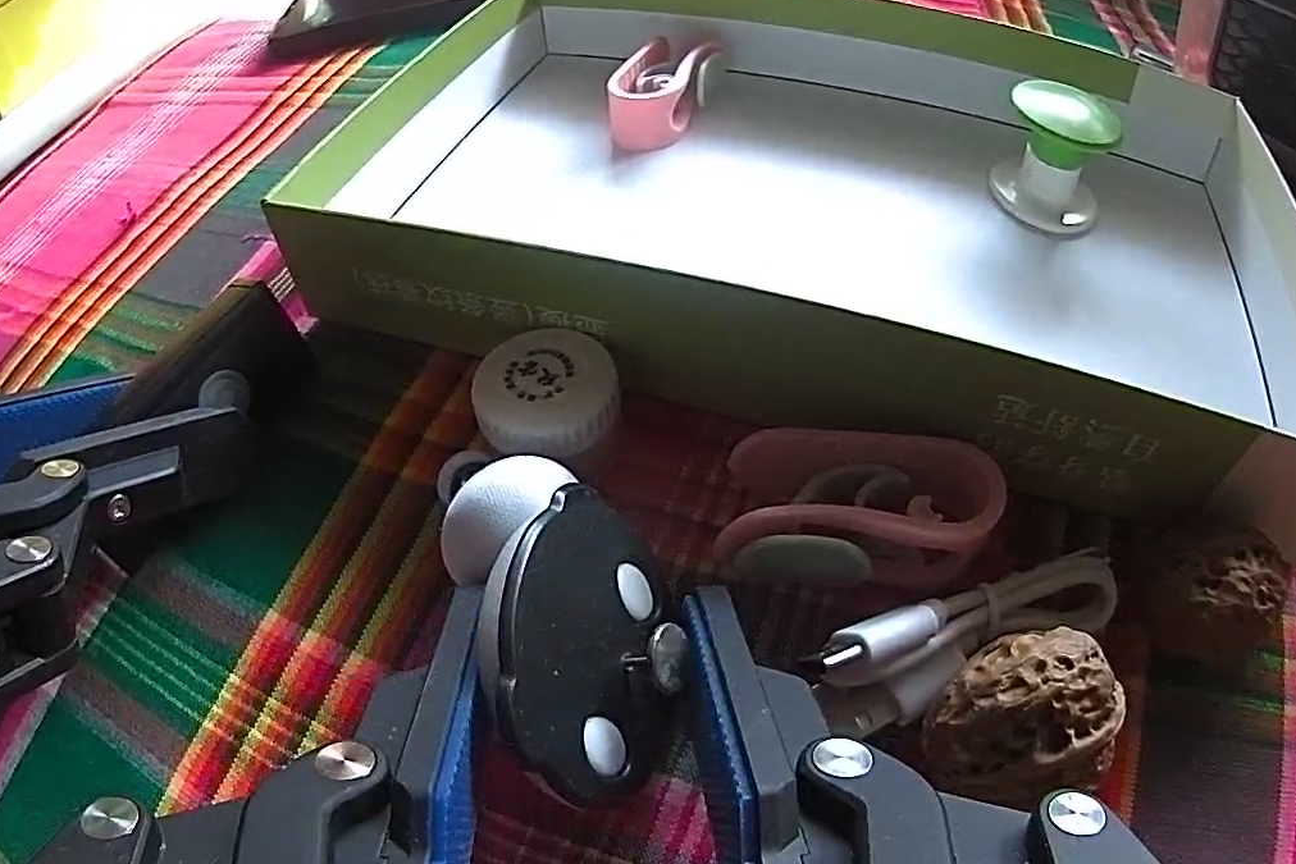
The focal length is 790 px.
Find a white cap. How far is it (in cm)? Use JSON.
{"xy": [546, 393], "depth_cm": 13.8}
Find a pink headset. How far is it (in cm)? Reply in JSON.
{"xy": [857, 508], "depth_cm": 11.8}
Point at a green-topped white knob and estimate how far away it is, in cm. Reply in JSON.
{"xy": [1055, 156], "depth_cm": 16.8}
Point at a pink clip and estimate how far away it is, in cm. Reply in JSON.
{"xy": [652, 92], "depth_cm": 20.2}
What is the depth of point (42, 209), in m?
0.252
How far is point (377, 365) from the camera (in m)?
0.174
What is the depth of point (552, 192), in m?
0.206
